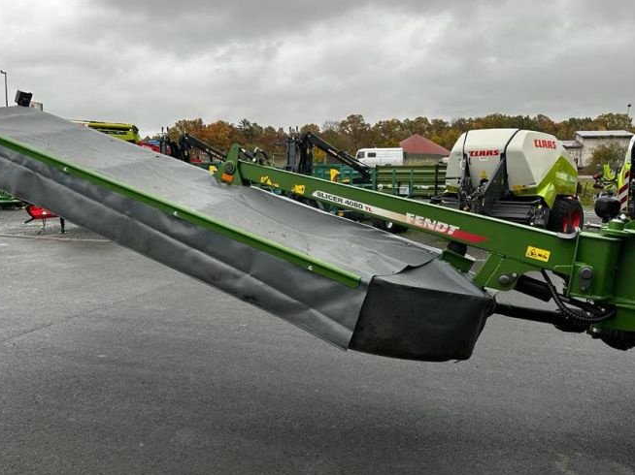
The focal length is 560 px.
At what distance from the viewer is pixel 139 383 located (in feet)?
13.0

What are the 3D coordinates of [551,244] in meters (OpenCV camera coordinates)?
(1.15, 0.04, 2.79)

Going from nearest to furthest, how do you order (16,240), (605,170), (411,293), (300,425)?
(411,293) < (300,425) < (16,240) < (605,170)

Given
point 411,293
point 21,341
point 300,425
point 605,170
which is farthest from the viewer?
point 605,170

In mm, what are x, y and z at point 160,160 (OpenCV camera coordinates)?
(-1134, -558, 3998)

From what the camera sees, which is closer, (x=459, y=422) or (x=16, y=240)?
(x=459, y=422)

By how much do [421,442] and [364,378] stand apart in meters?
0.96

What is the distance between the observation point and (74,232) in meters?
12.8

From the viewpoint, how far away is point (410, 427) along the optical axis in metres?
3.42

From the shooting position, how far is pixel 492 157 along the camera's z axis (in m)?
10.8

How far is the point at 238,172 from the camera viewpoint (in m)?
3.87

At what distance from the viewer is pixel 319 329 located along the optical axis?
2.70m

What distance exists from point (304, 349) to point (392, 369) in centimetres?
80

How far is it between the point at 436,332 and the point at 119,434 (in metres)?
1.92

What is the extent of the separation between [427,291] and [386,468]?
1017 mm

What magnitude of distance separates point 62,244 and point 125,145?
7.62 meters

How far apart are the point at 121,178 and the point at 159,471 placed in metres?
1.63

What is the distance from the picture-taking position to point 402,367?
14.3 feet

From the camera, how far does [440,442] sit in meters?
3.23

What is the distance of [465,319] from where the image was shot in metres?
2.69

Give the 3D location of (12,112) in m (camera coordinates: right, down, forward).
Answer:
(-2.15, -0.88, 3.86)

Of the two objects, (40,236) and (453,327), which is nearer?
(453,327)

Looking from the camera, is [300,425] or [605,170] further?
[605,170]
